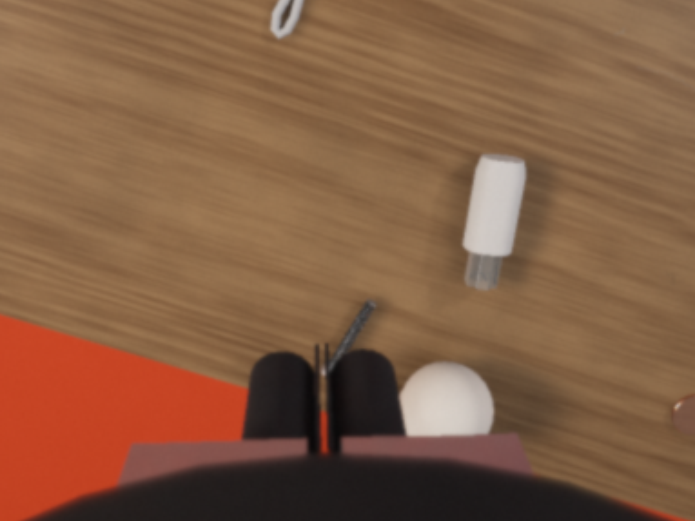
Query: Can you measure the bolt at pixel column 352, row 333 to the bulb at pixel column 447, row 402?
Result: 4.7 centimetres.
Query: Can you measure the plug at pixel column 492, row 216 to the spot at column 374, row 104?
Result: 6.1 centimetres.
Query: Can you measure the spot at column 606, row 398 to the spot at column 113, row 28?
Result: 25.2 centimetres.
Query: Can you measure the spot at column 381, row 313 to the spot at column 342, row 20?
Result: 11.9 centimetres.
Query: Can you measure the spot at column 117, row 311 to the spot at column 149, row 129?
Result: 7.9 centimetres.
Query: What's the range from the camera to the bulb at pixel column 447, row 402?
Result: 29.3 centimetres.
